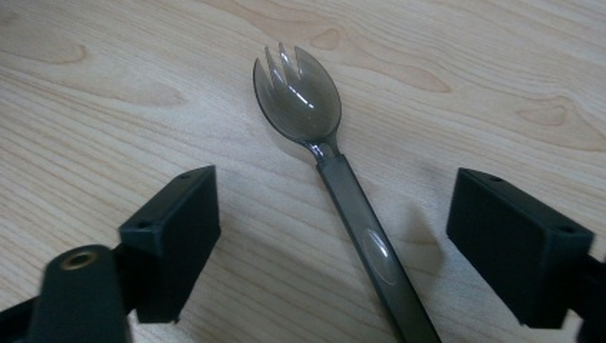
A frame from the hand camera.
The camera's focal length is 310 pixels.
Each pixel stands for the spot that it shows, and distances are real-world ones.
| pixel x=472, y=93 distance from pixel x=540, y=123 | 30 mm |
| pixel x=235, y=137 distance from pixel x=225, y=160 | 10 mm |
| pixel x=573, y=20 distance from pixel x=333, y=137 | 141 mm |
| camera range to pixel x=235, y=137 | 122 mm |
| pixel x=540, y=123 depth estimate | 129 mm |
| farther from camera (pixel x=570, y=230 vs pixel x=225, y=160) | pixel x=225, y=160 |
